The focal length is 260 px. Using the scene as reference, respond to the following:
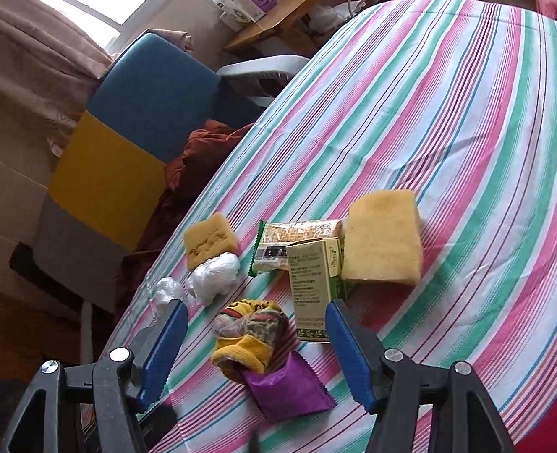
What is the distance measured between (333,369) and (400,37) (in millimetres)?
434

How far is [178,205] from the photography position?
0.688 meters

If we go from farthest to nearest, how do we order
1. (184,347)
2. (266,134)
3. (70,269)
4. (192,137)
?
1. (70,269)
2. (192,137)
3. (266,134)
4. (184,347)

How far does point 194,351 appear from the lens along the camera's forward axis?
280mm

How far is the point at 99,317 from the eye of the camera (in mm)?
979

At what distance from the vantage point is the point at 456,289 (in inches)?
5.58

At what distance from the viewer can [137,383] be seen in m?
0.060

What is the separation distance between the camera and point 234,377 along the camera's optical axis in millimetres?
198

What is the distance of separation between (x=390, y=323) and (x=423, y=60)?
12.06 inches

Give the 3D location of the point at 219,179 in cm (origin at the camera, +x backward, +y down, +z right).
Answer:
(-41.7, -7.9, -9.7)

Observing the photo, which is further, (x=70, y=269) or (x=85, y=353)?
(x=70, y=269)

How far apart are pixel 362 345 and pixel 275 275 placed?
179mm

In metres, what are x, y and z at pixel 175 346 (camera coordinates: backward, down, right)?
(-0.092, 0.049, -0.042)

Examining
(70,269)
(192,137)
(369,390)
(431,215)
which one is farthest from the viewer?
(70,269)

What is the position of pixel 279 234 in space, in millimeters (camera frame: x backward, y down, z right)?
(-248, 8, 1)

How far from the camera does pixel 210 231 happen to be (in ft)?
1.034

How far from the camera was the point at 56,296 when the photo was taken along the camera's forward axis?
0.914 metres

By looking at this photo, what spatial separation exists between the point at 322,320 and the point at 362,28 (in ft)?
1.585

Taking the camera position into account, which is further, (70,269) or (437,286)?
(70,269)

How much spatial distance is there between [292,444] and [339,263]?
15.4 centimetres

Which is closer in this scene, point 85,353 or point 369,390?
point 369,390

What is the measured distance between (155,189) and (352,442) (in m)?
0.929

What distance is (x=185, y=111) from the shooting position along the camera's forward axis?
2.610ft
